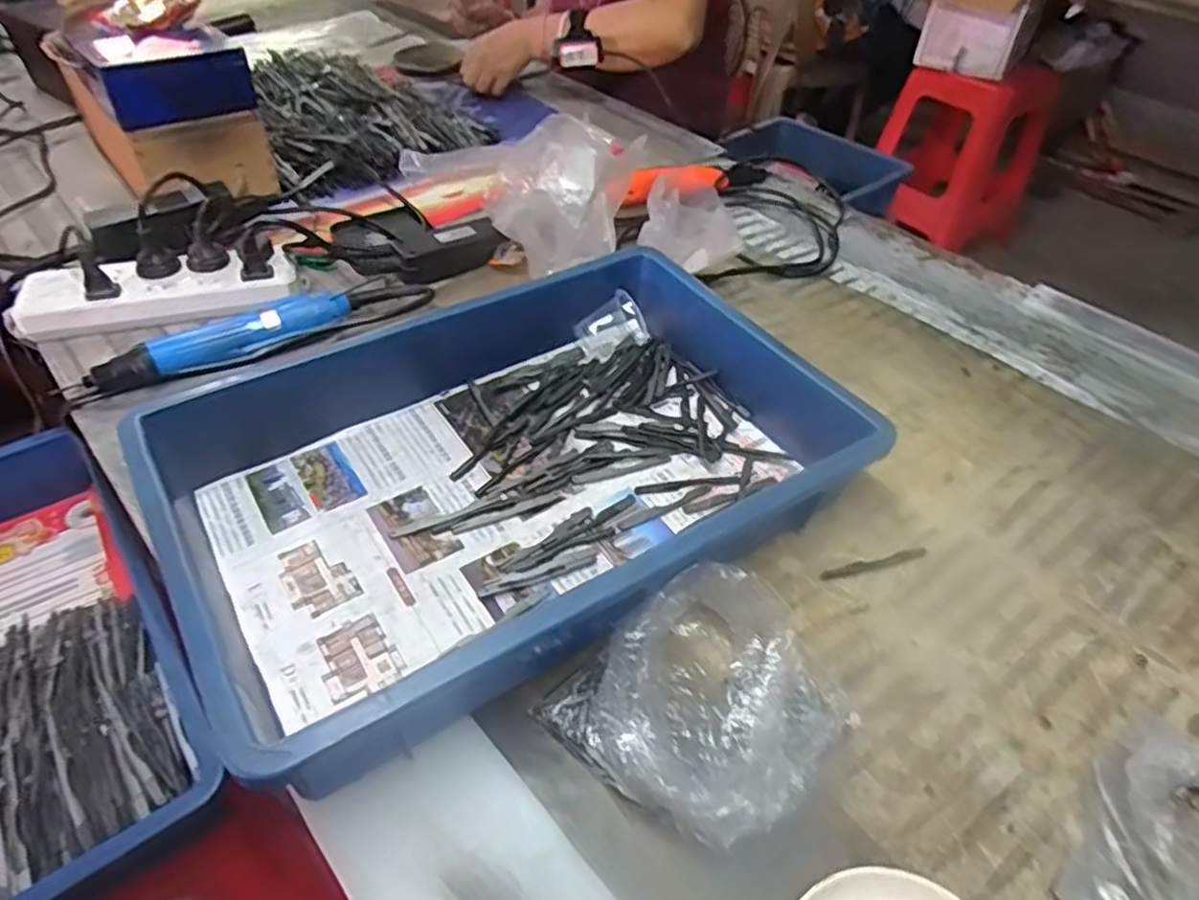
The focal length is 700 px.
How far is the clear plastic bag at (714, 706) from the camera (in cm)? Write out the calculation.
Endpoints: (605, 784), (787, 605)
Physical span ≈ 14.2 cm
Apparent span = √((787 − 605)² + (784 − 605)²) = 255 px
Distance from the camera = focal length × physical span / apparent span = 700 × 14.2 / 255 = 39.0 cm
